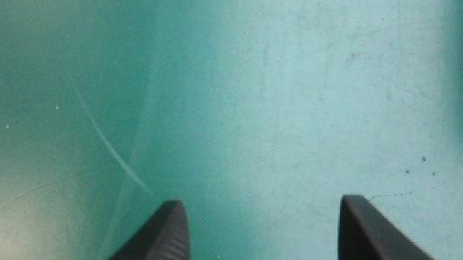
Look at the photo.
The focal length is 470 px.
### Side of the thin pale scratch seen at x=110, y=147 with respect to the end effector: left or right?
left

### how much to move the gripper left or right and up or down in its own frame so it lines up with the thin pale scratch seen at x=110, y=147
left: 8.7 centimeters, down: 4.7 centimeters

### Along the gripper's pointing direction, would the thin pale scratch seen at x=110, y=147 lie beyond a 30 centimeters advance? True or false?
false

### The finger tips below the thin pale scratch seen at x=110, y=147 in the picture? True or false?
true

